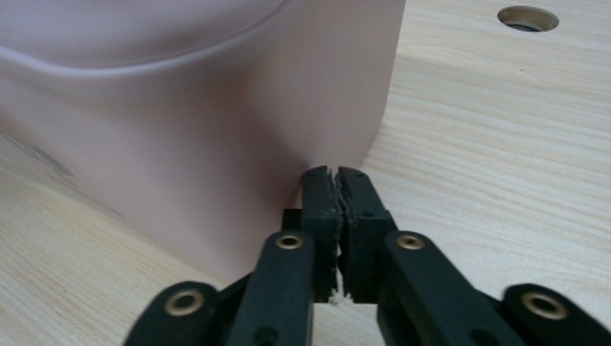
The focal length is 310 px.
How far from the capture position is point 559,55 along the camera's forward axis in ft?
0.81

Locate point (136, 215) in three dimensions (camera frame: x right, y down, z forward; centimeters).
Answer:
(-7.5, 1.9, 13.9)

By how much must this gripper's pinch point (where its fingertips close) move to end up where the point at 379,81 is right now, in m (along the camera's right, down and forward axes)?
(0.029, -0.053, 0.048)

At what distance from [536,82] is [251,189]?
0.809 ft

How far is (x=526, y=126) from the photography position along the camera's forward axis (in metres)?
0.20

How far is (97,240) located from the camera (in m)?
0.17

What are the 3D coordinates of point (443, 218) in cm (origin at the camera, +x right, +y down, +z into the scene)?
(7.4, 2.4, 16.6)

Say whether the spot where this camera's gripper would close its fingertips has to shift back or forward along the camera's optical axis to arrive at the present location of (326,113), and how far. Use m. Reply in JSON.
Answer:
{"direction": "back", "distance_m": 0.020}

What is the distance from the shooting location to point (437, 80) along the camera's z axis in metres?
0.24

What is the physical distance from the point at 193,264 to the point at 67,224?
0.281ft

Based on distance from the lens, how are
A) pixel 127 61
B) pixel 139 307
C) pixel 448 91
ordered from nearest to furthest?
pixel 127 61 → pixel 139 307 → pixel 448 91

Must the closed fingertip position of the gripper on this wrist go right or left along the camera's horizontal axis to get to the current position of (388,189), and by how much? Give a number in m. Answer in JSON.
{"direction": "right", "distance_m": 0.039}

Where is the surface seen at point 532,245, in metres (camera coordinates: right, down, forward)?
(0.113, 0.036, 0.154)

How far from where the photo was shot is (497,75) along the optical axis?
0.24 meters

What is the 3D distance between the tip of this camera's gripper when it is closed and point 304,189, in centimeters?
2.4

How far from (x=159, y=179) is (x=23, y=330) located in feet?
0.45

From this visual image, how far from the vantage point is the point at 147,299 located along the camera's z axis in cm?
15.0

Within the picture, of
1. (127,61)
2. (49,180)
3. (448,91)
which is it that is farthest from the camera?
(448,91)

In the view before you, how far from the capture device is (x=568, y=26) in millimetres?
273

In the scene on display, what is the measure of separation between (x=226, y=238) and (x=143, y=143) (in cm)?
4.2

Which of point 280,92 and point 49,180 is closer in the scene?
point 280,92

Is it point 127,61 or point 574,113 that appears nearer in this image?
point 127,61

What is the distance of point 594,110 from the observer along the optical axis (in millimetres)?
209

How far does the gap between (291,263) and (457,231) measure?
0.420ft

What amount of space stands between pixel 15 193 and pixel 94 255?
8.1 centimetres

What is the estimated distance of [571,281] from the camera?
14.3 centimetres

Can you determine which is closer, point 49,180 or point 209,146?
point 209,146
